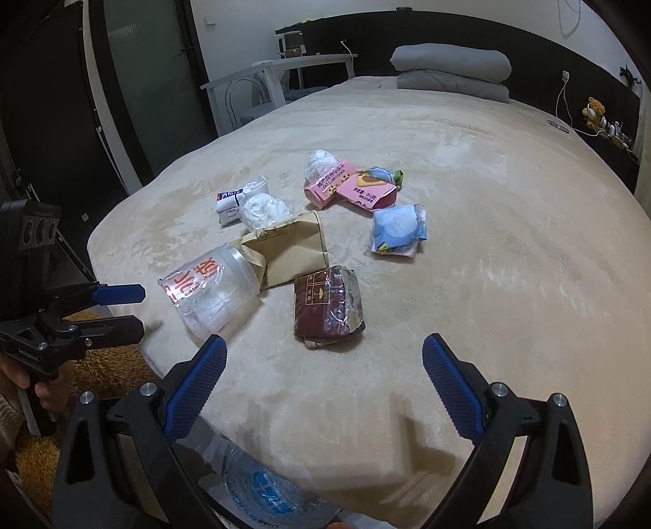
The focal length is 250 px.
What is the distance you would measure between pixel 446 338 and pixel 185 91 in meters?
1.806

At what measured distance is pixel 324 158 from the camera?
32.2 centimetres

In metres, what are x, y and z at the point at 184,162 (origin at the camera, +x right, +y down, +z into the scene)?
(-0.362, -0.283, 0.544)

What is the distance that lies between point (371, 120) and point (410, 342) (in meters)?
0.549

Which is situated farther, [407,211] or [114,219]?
[114,219]

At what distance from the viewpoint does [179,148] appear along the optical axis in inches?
49.97

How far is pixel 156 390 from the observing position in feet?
0.215

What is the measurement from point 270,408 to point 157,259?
274 millimetres

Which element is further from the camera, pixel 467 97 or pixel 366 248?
pixel 467 97

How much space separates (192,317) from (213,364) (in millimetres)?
97

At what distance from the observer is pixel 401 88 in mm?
1070

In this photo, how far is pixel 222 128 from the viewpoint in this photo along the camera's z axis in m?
1.334

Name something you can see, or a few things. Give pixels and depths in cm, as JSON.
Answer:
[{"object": "dark red wrapper", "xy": [328, 303], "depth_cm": 19.0}]

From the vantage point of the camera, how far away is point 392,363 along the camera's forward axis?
0.574ft

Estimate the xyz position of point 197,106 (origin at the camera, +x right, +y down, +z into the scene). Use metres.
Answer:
(-0.826, -1.081, 1.241)

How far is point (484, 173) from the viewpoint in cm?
31.1

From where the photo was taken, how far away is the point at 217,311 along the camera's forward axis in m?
0.197

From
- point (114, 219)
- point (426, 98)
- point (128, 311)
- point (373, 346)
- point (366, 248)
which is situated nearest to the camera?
point (373, 346)
